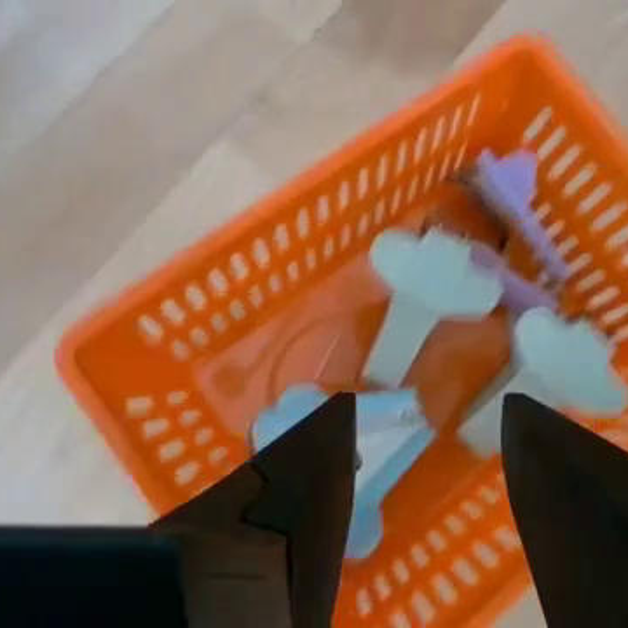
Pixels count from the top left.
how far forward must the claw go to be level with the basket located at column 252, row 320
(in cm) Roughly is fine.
about 8 centimeters
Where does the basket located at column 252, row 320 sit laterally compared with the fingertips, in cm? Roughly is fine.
left 5 centimeters
